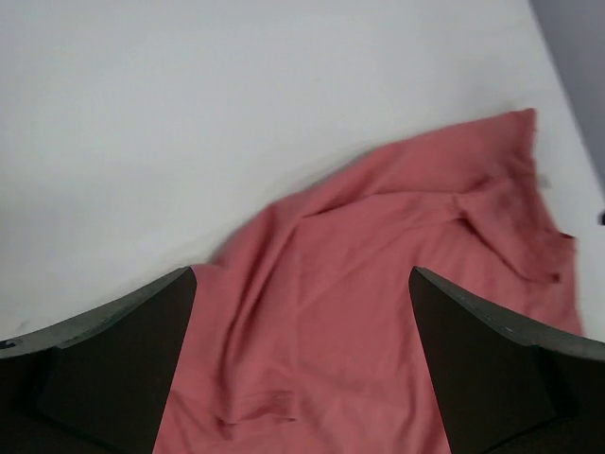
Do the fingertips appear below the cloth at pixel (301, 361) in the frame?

No.

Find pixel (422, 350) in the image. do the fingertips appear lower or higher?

In the image, the fingertips appear higher than pixel (422, 350).

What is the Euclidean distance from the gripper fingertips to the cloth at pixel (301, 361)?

Around 213 millimetres to the cloth at pixel (301, 361).

